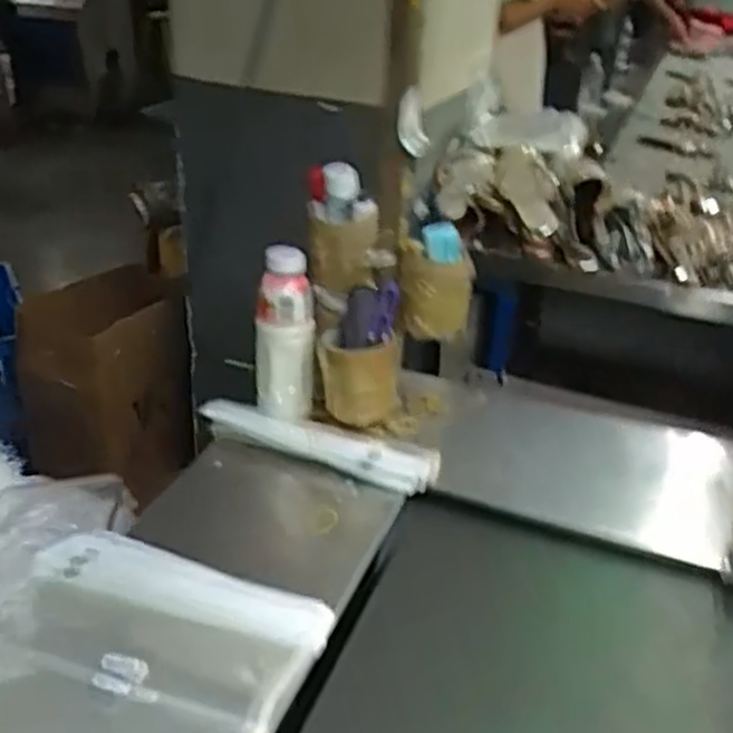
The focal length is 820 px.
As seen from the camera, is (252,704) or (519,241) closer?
(252,704)

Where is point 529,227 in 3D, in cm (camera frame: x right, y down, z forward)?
(30.8, -26.4, 153.7)

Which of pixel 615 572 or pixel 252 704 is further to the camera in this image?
pixel 615 572

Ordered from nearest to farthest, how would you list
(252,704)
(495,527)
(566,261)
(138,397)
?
(252,704) < (495,527) < (566,261) < (138,397)

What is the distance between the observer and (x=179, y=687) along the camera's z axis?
2.095ft

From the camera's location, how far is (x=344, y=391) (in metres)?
0.902

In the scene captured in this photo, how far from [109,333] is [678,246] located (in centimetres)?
120.5

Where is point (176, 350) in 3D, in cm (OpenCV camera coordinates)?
(-42.7, -3.5, 188.0)

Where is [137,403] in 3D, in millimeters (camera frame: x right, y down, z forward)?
(-522, 85, 1908)

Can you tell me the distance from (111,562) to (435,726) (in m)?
0.348

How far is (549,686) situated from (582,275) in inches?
33.77

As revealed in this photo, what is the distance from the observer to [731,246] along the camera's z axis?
1.603m

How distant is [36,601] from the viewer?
0.732m

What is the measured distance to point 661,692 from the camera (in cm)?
78.3

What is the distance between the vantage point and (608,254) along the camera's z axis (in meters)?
1.464

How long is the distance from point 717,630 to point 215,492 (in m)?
0.549

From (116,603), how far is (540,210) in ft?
3.671

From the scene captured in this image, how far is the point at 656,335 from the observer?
1.582 m

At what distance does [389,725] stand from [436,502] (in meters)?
0.228

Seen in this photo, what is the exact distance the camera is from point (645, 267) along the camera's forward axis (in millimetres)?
1433

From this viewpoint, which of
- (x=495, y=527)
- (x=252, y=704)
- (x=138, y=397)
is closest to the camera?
(x=252, y=704)

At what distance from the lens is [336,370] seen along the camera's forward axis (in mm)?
902

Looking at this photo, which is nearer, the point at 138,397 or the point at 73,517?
the point at 73,517
